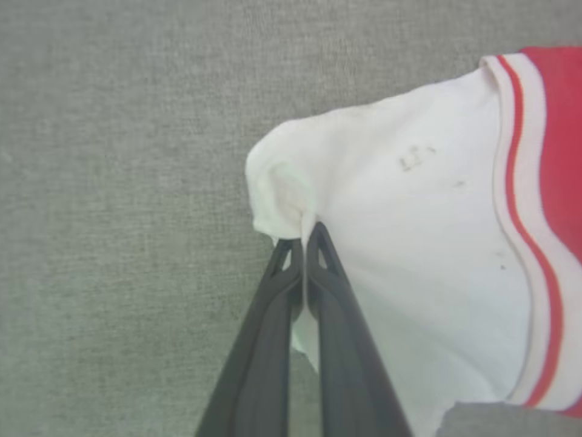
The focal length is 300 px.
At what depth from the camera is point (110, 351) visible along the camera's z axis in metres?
0.120

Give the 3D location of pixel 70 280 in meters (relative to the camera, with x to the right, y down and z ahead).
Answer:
(-0.086, 0.024, 0.122)

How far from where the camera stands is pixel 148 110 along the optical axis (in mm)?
122

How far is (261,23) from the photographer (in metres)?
0.122

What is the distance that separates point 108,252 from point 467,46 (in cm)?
16.9

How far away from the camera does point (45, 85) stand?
0.127 meters

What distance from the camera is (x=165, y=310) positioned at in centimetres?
11.9

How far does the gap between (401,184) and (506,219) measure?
4.7 centimetres

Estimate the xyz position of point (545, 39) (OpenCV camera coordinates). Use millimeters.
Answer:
(111, -79, 114)

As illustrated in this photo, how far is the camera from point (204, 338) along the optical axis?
0.386 feet

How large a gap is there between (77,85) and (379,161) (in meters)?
0.129

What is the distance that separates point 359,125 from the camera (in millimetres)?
116

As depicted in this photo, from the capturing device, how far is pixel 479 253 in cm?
11.3

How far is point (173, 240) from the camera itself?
11.9 centimetres

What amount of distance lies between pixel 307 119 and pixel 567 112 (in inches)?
4.43

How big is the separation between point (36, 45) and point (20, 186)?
2.43 inches

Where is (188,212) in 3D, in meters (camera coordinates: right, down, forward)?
(-0.040, -0.003, 0.119)
